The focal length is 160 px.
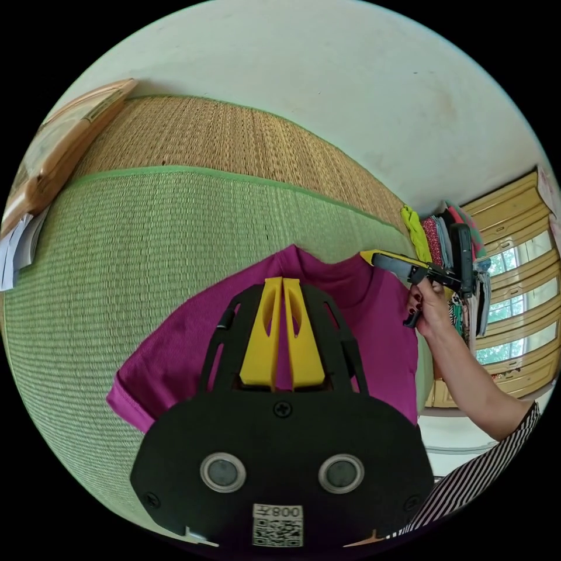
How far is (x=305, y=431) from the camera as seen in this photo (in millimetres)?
40

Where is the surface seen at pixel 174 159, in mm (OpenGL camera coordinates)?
(-193, 224, -202)

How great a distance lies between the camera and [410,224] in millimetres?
754

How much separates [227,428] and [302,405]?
1.05 inches

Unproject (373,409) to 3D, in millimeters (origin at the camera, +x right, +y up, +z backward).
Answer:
(33, -45, -44)

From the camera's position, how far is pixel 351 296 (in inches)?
12.46

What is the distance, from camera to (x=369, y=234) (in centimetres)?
43.7

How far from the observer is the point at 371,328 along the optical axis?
32.8 cm

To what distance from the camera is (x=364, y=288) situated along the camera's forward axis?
34.5 centimetres

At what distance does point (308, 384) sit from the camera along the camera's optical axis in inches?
2.43

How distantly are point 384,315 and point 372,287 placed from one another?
0.08 meters

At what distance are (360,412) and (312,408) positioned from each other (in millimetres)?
18

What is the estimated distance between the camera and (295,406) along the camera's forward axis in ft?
0.16

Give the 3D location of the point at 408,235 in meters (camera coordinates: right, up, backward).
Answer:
(0.707, 0.279, -0.735)

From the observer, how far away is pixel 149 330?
0.15 meters

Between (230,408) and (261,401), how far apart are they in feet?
0.04
